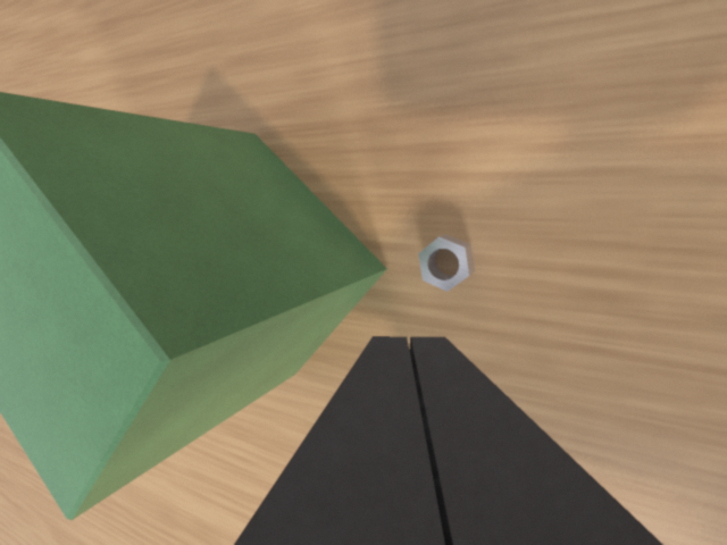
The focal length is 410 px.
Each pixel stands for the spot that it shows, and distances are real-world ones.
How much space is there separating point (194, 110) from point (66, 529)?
0.286m

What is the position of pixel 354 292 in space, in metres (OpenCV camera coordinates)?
(-0.002, 0.006, 0.115)

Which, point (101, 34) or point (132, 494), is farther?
point (132, 494)

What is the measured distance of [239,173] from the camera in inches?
4.33

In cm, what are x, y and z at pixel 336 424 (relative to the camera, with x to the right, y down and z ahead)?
(-0.4, 2.3, 6.1)

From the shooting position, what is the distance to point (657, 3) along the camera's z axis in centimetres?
8.4

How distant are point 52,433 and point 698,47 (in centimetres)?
14.8

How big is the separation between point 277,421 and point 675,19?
163 mm

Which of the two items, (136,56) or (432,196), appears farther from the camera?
(136,56)

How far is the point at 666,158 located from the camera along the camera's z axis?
88mm

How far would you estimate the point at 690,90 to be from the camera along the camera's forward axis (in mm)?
84

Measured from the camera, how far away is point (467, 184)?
10.8 cm

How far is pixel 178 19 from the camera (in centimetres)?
14.4

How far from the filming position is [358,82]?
11.7 cm

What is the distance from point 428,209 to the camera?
11.5 centimetres

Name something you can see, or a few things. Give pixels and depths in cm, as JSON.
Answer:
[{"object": "box", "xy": [151, 286], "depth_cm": 6.5}, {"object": "nut", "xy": [433, 269], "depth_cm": 11.3}]

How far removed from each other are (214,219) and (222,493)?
14.7 centimetres

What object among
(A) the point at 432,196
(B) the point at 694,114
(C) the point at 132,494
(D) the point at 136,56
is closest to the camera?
(B) the point at 694,114
